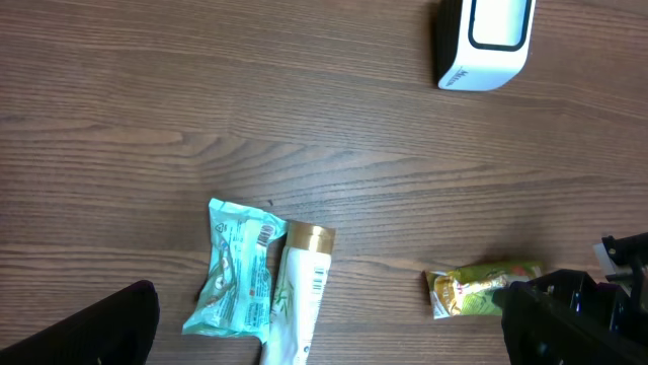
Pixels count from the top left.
viewer distance to the spot at (361, 28): 39.7cm.
the spot at (22, 26) or the spot at (521, 260) farther away: The spot at (521, 260).
depth reading for the spot at (147, 70): 34.3cm.
